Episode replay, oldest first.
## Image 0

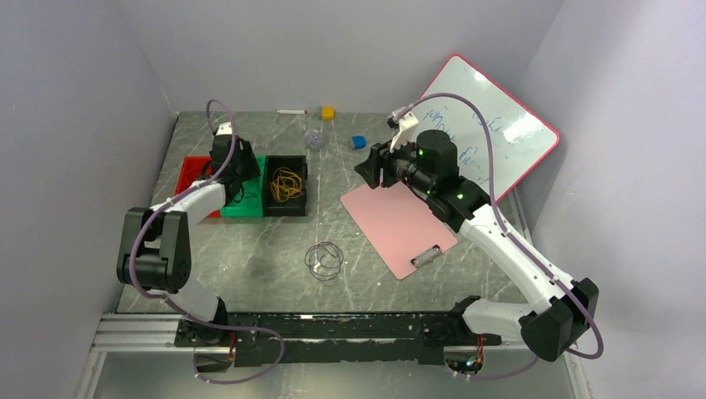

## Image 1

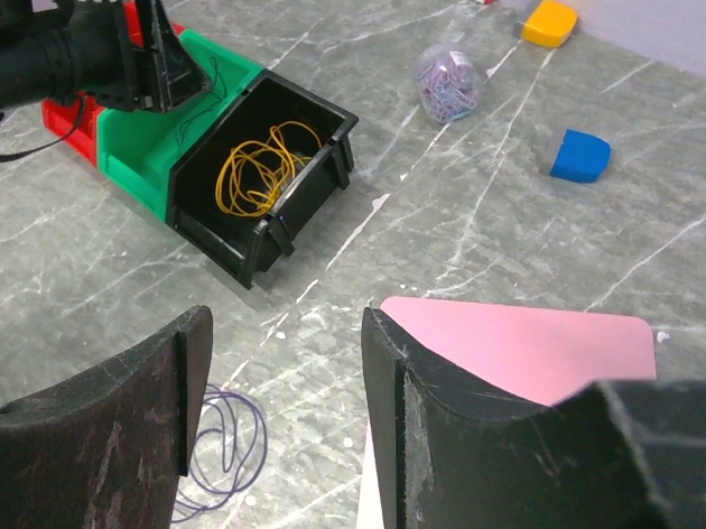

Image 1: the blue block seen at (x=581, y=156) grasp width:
2in
